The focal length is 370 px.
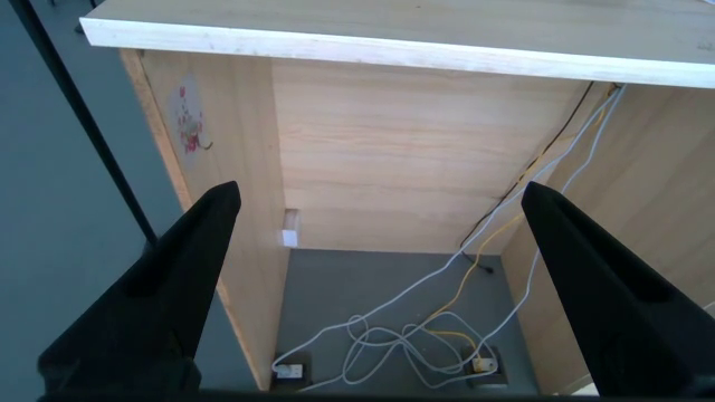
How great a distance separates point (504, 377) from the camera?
42.43 inches

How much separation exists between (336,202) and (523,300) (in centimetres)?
64.9

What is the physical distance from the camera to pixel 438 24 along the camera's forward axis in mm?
265

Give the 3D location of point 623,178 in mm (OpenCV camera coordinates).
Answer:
(568, -66, 812)

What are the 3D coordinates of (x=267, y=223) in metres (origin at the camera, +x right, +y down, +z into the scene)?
(-0.203, 0.034, 0.836)

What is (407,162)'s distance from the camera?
100.3 cm

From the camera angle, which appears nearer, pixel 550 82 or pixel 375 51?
pixel 375 51

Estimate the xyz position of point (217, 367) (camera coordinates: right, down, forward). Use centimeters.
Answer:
(-37.2, 41.8, 99.0)

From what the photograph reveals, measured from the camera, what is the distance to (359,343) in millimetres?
1099

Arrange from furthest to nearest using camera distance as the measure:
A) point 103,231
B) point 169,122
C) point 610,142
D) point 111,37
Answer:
point 103,231 > point 610,142 > point 169,122 > point 111,37

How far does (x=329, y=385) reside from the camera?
3.385 feet

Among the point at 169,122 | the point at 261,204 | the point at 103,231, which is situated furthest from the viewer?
the point at 103,231

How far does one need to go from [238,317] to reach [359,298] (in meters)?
0.607

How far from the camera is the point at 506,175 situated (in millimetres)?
1046

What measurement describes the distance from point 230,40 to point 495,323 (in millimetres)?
1157

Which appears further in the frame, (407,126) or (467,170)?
(467,170)

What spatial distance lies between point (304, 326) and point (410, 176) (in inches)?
21.00

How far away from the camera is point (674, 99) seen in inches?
27.85

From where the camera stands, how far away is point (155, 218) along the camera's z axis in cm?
122.4

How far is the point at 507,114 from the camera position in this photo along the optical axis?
899mm

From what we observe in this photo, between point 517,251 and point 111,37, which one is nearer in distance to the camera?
point 111,37

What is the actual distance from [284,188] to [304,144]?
0.553 ft

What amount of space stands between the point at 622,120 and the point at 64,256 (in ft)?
5.053
